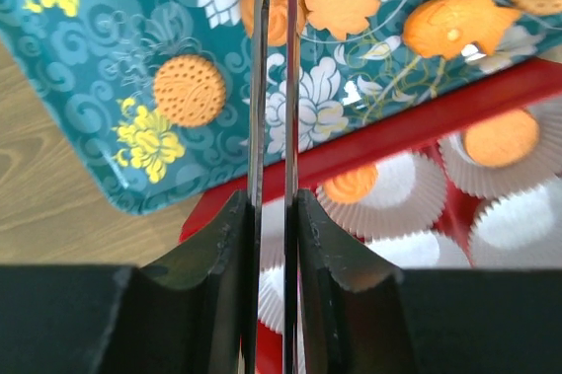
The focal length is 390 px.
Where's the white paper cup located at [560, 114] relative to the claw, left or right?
right
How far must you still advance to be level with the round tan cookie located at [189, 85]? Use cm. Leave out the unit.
11.2
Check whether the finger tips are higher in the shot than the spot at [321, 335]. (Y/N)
Y
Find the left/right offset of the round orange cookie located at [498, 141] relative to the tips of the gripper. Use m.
right: 0.142
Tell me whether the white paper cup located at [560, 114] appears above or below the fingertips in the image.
above
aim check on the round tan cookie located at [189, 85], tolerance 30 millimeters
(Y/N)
N
